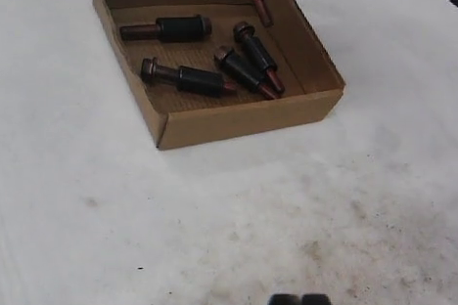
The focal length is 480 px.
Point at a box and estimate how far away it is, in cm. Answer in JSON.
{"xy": [250, 117], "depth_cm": 35.9}
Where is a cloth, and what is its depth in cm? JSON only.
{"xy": [444, 227], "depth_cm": 41.1}
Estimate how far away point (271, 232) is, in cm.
34.6
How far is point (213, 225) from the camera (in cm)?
33.2
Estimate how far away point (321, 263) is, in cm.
34.8
